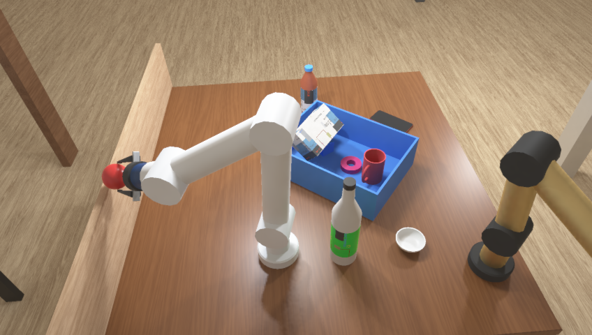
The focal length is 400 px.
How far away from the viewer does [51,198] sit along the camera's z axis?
7.315ft

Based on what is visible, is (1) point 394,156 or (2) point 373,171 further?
(1) point 394,156

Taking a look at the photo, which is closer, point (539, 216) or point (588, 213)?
point (588, 213)

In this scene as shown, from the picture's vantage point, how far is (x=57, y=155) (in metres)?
2.34

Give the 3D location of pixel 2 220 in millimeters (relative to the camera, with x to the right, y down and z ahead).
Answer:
(-1554, 279, 2129)

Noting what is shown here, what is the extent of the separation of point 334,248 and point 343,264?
0.07 meters

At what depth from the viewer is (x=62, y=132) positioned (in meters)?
2.34

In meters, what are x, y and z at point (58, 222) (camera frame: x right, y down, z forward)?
(-1.246, 0.287, 2.108)

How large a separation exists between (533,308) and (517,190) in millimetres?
353

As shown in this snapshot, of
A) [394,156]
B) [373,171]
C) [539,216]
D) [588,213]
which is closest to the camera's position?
[588,213]

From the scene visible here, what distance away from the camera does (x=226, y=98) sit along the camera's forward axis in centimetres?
172.2

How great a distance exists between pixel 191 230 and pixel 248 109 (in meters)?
0.62

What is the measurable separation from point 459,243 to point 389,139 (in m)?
0.41

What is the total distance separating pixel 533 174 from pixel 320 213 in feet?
2.00

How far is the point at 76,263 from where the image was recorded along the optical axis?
2.997 ft

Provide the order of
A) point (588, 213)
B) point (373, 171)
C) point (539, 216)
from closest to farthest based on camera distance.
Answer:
point (588, 213)
point (373, 171)
point (539, 216)

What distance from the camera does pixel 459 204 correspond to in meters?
1.27

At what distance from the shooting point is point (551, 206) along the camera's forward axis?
2.699 feet

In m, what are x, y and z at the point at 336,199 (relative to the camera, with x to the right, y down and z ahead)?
(0.129, 0.103, 1.275)

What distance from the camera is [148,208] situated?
4.247 feet

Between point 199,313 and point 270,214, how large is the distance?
1.060 feet

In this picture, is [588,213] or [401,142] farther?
[401,142]

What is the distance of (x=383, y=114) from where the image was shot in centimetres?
159.6
